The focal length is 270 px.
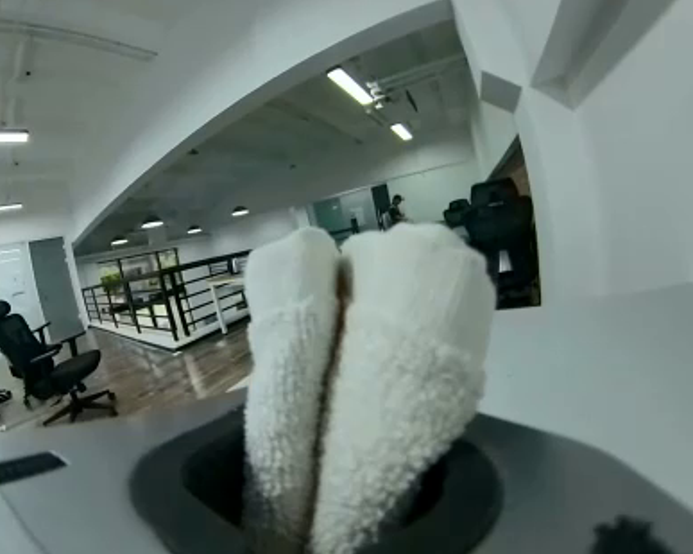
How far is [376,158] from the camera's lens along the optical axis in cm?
484.7

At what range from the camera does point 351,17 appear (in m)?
1.187

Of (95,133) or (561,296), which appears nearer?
(561,296)

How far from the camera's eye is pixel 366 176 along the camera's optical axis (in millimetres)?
4976

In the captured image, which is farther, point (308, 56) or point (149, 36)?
point (149, 36)

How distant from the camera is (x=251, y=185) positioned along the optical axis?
187.10 inches

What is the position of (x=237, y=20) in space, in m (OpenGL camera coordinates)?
(-0.838, 2.027, -1.492)

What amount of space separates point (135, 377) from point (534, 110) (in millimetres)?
3711

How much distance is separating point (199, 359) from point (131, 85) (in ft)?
11.233

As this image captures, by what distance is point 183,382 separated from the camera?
2.083 metres

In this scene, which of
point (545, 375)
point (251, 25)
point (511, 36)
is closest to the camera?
point (545, 375)

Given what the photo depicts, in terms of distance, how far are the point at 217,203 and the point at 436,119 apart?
4557mm

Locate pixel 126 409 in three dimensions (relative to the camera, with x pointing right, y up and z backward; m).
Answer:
(-1.728, -1.111, -1.670)

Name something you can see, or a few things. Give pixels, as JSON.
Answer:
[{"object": "cloth", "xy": [364, 366]}]

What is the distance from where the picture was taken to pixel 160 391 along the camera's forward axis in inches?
76.64

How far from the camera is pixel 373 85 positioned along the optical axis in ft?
9.807

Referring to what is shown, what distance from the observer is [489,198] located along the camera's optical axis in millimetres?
1711

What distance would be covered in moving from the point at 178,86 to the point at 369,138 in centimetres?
363.4
